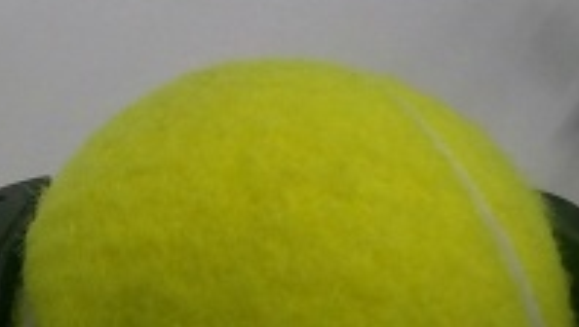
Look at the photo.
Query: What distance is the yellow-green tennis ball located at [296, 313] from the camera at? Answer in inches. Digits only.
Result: 2.0
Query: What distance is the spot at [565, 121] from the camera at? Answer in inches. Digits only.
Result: 12.9
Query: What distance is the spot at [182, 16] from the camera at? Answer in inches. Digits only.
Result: 10.0
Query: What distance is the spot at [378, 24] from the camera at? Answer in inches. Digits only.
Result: 11.8
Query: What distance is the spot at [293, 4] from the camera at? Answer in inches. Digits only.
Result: 11.1
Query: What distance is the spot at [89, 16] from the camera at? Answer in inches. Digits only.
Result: 9.3
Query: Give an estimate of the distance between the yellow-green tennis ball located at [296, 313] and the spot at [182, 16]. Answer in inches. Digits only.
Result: 8.6
